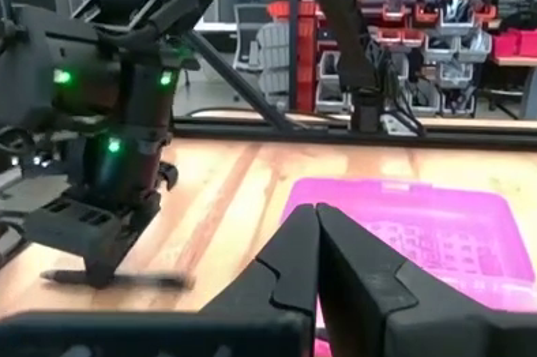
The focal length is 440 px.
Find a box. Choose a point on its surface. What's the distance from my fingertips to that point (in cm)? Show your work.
Where the fingertips would meet: pixel (313, 219), depth: about 10.9 cm
Box: pixel (419, 232), depth: about 43.8 cm
Forward = object depth - fingertip depth = 43.8 - 10.9 = 32.9 cm
Right of the fingertips: about 13.7 cm
Down from the fingertips: about 6.9 cm
Straight-line distance = sqrt(forward^2 + right^2 + down^2) = sqrt(32.9^2 + 13.7^2 + 6.9^2) = 36.3 cm
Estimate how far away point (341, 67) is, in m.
0.68
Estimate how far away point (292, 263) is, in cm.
7.2
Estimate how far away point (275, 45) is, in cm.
265.4
